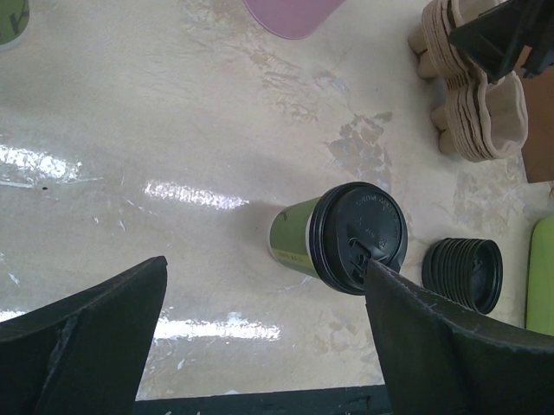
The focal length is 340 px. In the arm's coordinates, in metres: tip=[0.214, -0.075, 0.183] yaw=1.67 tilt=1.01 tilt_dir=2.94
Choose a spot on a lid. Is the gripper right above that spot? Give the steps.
Lid: at (364, 228)
Where the gripper would land: (185, 254)
Error right in the picture ≈ 0.110 m
Error up in the picture ≈ 0.022 m
Picture right, in the arm's axes = (cos(yaw), sin(yaw)) = (cos(1.67), sin(1.67)) = (-0.099, 0.995)
Picture up, in the arm's axes = (-sin(yaw), cos(yaw)) = (-0.995, -0.099)
Move = error right × picture right + error up × picture up = 0.110 × (-0.099, 0.995) + 0.022 × (-0.995, -0.099) = (-0.033, 0.107) m
Goal = tip + move = (0.214, -0.075) + (-0.033, 0.107) = (0.181, 0.032) m
Distance to move = √((-0.033)² + 0.107²) = 0.112 m
Lined up (within 0.02 m)? 0.112 ≥ 0.02, so no
